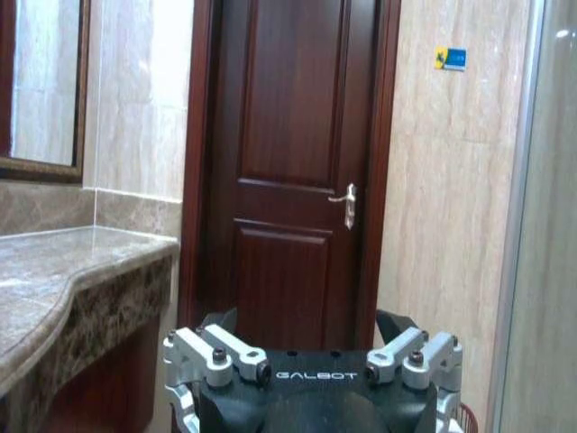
Question: What's the depth to the spot at column 302, row 51? Use millimeters.
Answer: 1287 mm

Question: Find the depth of the spot at column 550, row 271. Use millimeters.
Answer: 1179 mm

Question: Is the spot at column 122, row 271 nearer the camera than the spot at column 527, row 360, or is it the reverse?
Answer: The spot at column 122, row 271

Question: What is the range offset of the spot at column 149, row 108 behind the spot at column 417, row 405? Use millimeters.
Answer: 1090 mm

